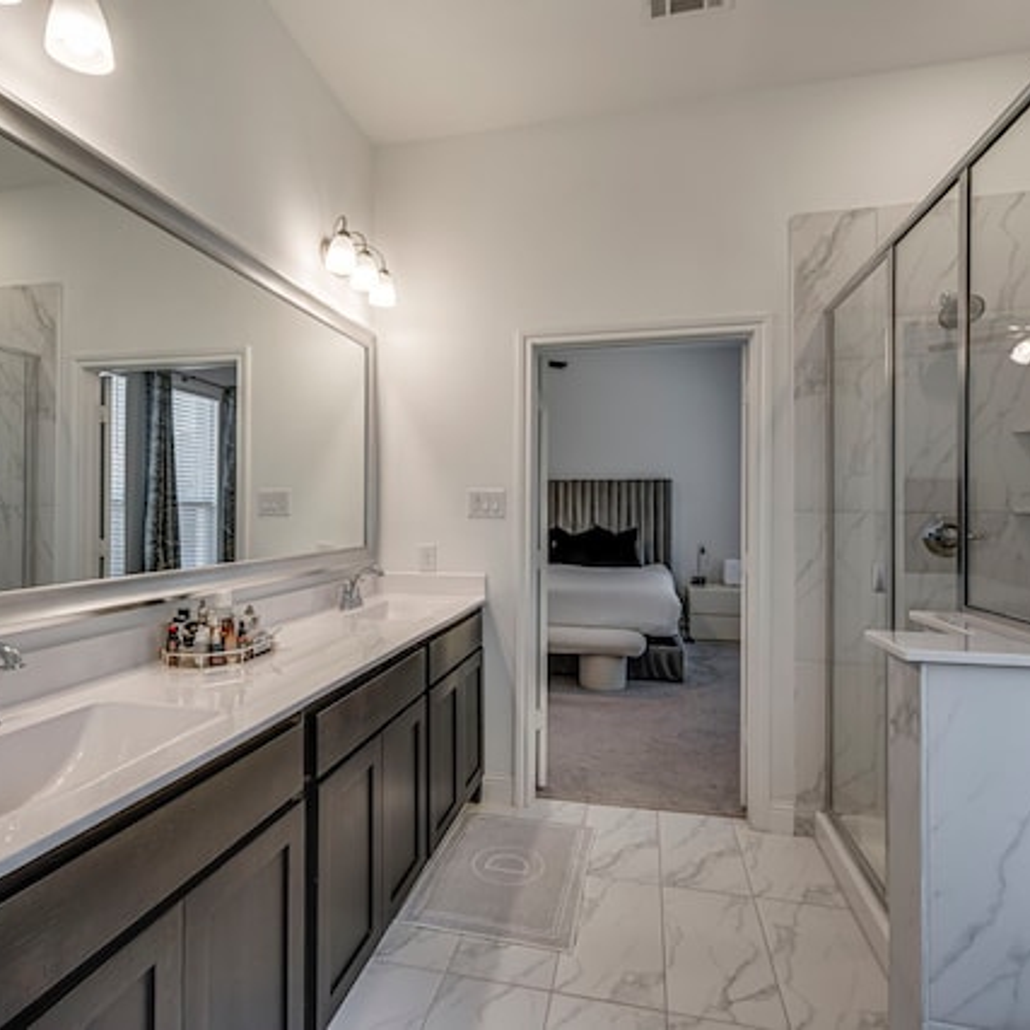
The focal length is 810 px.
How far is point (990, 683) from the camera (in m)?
1.01
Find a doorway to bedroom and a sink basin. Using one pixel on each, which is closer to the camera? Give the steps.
Doorway to bedroom: at (640, 570), depth ≈ 357.4 cm
Sink basin: at (18, 765), depth ≈ 88.6 cm
Comparison: 88.6 < 357.4
Closer to the camera: sink basin
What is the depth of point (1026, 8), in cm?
146.6
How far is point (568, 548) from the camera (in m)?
3.87
